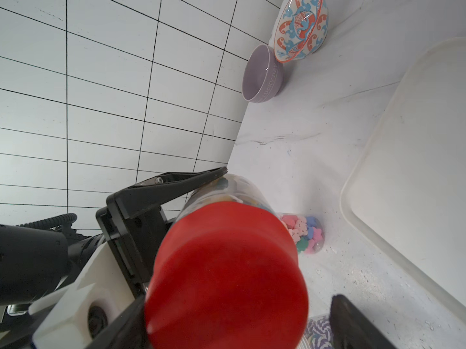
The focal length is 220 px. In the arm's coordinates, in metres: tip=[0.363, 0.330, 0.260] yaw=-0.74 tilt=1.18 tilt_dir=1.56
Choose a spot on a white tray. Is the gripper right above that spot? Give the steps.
White tray: pixel (451, 193)
Spot straight below the gripper: (242, 306)
Error right in the image: about 0.020 m
Error up in the image: about 0.077 m
Image right, in the arm's axes = (cos(yaw), sin(yaw)) = (cos(-0.74), sin(-0.74)) = (0.738, -0.674)
Image up, in the arm's axes = (-sin(yaw), cos(yaw)) = (0.674, 0.738)
Move = error right * image right + error up * image up = 0.020 * (0.738, -0.674) + 0.077 * (0.674, 0.738) = (0.067, 0.043) m
New position = tip + move = (0.363, 0.330) + (0.067, 0.043) = (0.430, 0.373) m
Length of the move = sqrt(0.067^2 + 0.043^2) = 0.080 m
Lined up (within 0.02 m)? 0.080 >= 0.02, so no
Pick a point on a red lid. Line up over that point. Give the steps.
Red lid: pixel (227, 301)
Spot straight below the gripper: (242, 306)
Error right in the image: about 0.014 m, after correcting for the viewing angle (in raw pixels, the point is left of the landing spot)
Error up in the image: about 0.006 m
Image right, in the arm's axes = (cos(yaw), sin(yaw)) = (cos(-0.74), sin(-0.74)) = (0.738, -0.674)
Image up, in the arm's axes = (-sin(yaw), cos(yaw)) = (0.674, 0.738)
Move = error right * image right + error up * image up = 0.014 * (0.738, -0.674) + 0.006 * (0.674, 0.738) = (0.014, -0.005) m
New position = tip + move = (0.363, 0.330) + (0.014, -0.005) = (0.377, 0.325) m
Length of the move = sqrt(0.014^2 + (-0.005)^2) = 0.015 m
Already lined up (within 0.02 m)? 0.015 < 0.02, so yes
